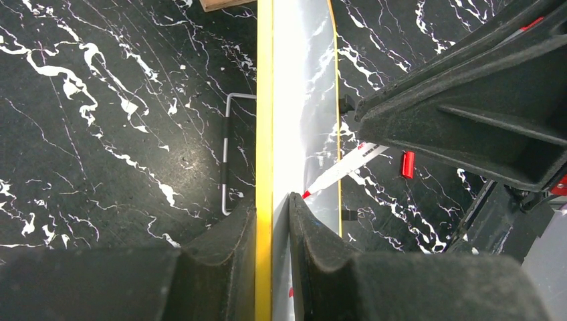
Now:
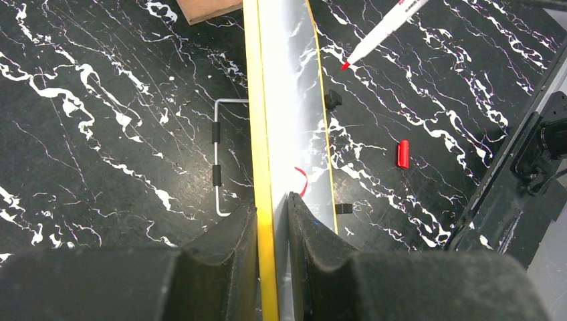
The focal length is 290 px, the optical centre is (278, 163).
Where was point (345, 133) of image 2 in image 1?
[354, 138]
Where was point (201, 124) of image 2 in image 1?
[211, 118]
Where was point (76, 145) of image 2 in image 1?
[76, 130]
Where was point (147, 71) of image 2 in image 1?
[157, 57]
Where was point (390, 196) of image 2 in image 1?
[392, 205]
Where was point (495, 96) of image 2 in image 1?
hidden
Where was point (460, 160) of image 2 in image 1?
[460, 173]
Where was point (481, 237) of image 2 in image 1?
[473, 249]
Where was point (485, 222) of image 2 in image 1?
[477, 235]
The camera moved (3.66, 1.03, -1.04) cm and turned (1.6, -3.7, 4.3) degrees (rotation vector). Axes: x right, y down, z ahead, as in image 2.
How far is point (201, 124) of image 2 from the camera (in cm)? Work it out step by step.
Same point in image 1: (211, 118)
Lens distortion: small
Corrected for the turn = (211, 118) rotated by (-1.6, 3.7, -4.3) degrees = (228, 131)
Parallax in x = 228 - 201 = 27 px
Pixels from centre = 228 - 278 = -50 px
Depth = (focal length · move right - pixels from centre · move ahead) / parallax = (290 · 3.66 - (-50) · (-1.04)) / 27 = (1061.4 - 52) / 27 = 1009.4 / 27 = 37.4 cm
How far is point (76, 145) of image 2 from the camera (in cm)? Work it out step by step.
Same point in image 1: (76, 130)
Lens distortion: small
Corrected for the turn = (76, 130) rotated by (-1.6, 3.7, -4.3) degrees = (102, 153)
Parallax in x = 102 - 76 = 26 px
Pixels from centre = 102 - 278 = -176 px
Depth = (focal length · move right - pixels from centre · move ahead) / parallax = (290 · 3.66 - (-176) · (-1.04)) / 26 = (1061.4 - 183.04) / 26 = 878.36 / 26 = 33.8 cm
